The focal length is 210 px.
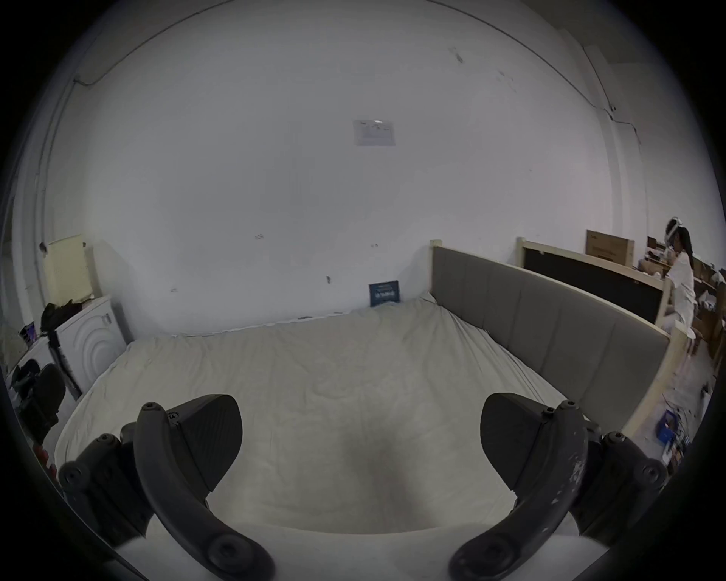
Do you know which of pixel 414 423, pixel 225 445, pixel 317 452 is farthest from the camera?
pixel 414 423

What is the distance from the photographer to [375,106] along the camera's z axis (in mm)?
919

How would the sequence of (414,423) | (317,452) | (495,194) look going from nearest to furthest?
(317,452), (414,423), (495,194)

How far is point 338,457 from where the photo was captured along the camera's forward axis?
392mm

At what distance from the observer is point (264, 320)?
1.150 m

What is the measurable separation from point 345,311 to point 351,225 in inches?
19.18

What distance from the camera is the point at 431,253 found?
3.867 ft

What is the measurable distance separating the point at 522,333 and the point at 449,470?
1.515 feet

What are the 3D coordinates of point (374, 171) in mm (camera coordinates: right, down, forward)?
(58, -645, 1044)

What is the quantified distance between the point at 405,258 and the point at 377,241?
19.8 cm

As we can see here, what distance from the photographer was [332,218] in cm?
107.7

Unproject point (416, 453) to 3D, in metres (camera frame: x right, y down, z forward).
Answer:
(0.121, 0.366, 0.384)

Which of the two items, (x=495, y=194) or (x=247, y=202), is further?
(x=495, y=194)

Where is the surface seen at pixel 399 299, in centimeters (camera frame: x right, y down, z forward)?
(22.0, 5.2, 129.1)

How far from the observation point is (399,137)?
100.5cm

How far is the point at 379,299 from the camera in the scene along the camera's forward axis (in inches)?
49.78

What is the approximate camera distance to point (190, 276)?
979 mm

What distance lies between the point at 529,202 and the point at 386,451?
190.3cm

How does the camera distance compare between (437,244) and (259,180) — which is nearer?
(259,180)

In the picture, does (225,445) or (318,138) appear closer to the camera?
(225,445)

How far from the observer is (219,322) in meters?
1.091

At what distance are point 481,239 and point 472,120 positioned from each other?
0.848 metres

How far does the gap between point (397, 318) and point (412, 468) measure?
0.715 metres
